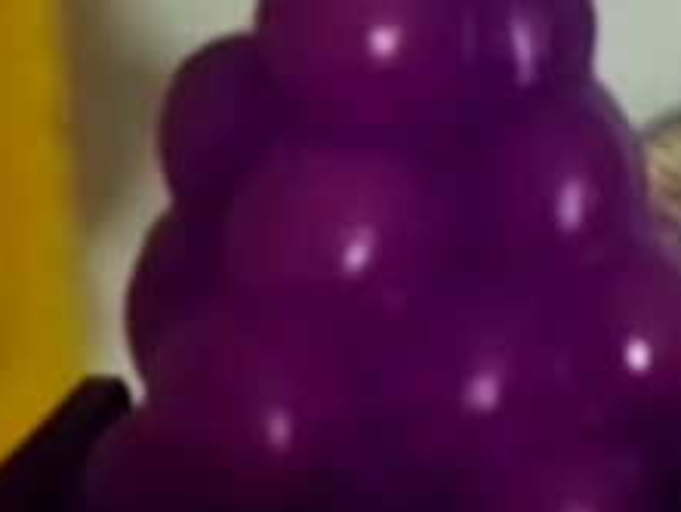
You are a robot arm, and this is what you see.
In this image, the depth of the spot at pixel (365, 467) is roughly 4.0 in.
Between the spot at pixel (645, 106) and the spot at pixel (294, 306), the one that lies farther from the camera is the spot at pixel (645, 106).
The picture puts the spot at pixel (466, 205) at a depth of 4.1 in.
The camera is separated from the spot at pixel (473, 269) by 4.0 in.
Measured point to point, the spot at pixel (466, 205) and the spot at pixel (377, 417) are 0.8 in apart.
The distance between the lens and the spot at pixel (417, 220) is 4.0 in.
